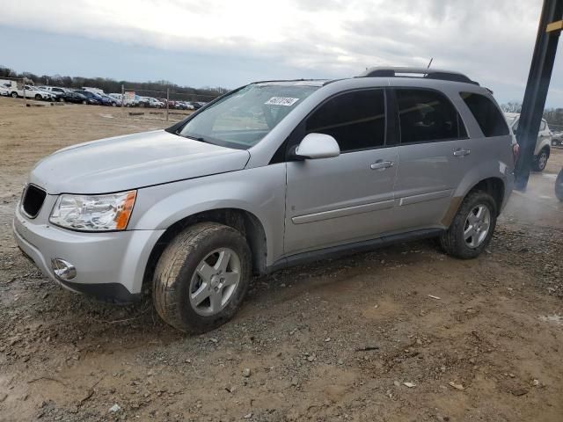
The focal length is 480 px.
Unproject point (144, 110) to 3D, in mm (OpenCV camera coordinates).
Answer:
(-10704, -7882, 37531)

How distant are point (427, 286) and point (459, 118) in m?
1.65

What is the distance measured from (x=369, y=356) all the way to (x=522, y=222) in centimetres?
481

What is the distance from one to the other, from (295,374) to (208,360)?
0.55m

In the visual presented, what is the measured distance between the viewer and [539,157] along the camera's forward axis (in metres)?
12.4

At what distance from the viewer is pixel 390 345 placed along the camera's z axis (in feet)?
10.7

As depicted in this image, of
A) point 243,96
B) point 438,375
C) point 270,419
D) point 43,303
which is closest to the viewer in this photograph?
point 270,419

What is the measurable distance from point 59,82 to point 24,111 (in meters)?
45.0

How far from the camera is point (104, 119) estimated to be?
22.9 metres

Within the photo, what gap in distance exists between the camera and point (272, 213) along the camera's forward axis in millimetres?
3391

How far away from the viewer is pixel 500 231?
6.25m

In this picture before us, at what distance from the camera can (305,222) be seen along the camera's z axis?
3.61 meters

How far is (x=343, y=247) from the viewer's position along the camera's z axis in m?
3.94

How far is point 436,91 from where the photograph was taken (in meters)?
4.51

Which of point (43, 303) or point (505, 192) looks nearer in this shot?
point (43, 303)

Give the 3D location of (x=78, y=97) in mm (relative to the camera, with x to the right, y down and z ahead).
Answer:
(-18680, -10495, 44188)

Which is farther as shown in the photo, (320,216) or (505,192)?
(505,192)

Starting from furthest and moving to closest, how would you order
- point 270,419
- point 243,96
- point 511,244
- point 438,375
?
point 511,244 > point 243,96 > point 438,375 > point 270,419

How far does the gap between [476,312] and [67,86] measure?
69465 mm

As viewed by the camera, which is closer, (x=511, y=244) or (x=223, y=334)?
(x=223, y=334)

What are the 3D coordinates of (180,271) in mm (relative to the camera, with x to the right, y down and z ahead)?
(-621, 372, 2957)

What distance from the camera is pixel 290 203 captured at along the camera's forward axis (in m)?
3.47

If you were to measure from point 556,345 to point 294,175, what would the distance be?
2.22 metres
